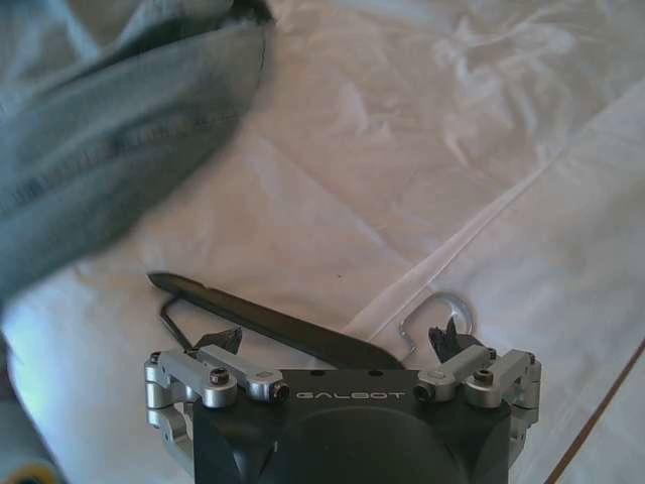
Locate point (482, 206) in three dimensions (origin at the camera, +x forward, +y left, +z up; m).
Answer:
(0.472, -0.197, 0.045)

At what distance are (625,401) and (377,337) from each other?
0.223 m

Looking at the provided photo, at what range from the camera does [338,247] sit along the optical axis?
0.435 metres

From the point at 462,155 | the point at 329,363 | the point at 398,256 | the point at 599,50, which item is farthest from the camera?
the point at 599,50

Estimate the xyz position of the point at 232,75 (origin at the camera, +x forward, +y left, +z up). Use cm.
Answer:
(50.8, 11.1, 21.8)

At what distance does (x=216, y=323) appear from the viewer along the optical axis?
38.8cm

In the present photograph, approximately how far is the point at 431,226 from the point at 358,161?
4.87 inches

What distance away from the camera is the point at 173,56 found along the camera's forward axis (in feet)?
1.523

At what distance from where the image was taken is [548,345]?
1.212 ft

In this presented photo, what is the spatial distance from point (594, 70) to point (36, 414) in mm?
903

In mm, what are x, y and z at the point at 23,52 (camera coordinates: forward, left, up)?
(525, 395, 257)

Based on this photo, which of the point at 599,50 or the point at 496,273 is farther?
the point at 599,50

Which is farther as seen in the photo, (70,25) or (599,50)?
(599,50)

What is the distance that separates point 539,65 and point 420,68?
0.204 meters

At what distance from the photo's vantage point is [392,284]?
0.412 metres

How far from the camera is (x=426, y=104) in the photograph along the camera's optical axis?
592 millimetres

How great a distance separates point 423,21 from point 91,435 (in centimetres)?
77.4

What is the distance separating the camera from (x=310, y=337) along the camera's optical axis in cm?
37.2

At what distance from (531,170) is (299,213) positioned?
310 mm

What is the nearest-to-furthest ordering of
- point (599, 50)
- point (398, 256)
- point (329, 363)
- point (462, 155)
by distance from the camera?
1. point (329, 363)
2. point (398, 256)
3. point (462, 155)
4. point (599, 50)

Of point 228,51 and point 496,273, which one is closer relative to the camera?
point 496,273

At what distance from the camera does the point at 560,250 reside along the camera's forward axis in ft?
1.387

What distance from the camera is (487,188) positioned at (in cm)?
49.7
